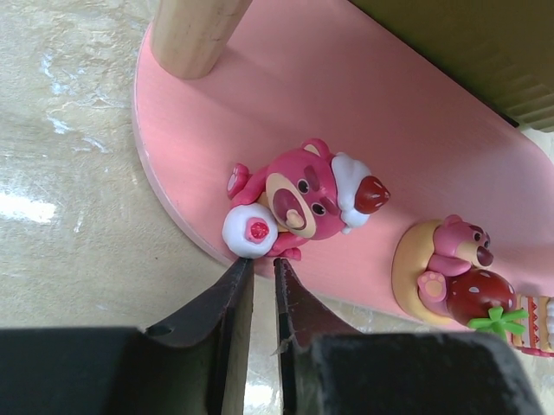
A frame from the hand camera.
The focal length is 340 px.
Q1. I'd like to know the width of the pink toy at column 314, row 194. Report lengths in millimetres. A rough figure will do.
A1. 35 mm.

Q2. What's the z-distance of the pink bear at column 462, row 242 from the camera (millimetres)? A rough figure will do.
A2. 179 mm.

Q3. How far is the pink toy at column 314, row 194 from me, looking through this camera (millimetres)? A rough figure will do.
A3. 117 mm.

